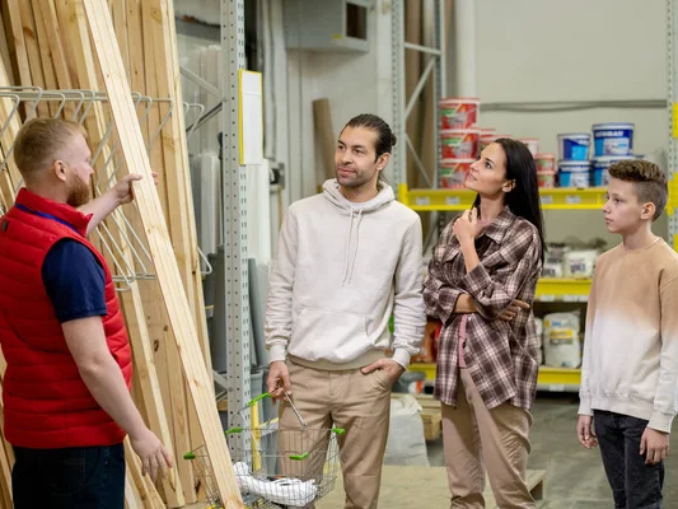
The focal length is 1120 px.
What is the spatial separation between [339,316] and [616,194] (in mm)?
887

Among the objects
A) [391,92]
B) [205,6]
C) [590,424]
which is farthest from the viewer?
[391,92]

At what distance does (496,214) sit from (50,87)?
1502 mm

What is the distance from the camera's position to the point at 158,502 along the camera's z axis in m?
3.60

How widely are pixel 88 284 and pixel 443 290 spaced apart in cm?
142

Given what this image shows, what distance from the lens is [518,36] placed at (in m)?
8.26

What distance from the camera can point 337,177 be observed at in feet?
11.3

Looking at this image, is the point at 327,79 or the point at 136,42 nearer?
the point at 136,42

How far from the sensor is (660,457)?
3.07m

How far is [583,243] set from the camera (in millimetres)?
7501

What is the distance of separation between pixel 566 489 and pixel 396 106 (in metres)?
2.93

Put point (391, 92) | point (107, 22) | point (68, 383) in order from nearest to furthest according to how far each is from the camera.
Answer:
point (68, 383)
point (107, 22)
point (391, 92)

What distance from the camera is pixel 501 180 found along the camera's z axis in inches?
136

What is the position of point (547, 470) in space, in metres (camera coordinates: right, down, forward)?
(1.03, 1.07, 5.56)

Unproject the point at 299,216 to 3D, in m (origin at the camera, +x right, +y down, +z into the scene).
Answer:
(-0.12, -0.12, 3.47)

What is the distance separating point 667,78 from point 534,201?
423cm

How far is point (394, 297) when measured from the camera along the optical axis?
3.54 metres

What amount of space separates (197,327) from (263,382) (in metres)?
0.96

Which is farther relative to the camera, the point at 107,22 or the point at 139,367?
the point at 139,367

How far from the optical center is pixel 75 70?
362 centimetres

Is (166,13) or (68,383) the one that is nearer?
(68,383)

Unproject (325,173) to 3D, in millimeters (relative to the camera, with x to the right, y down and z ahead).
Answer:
(-95, -551, 7656)

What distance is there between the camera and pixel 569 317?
23.8 feet
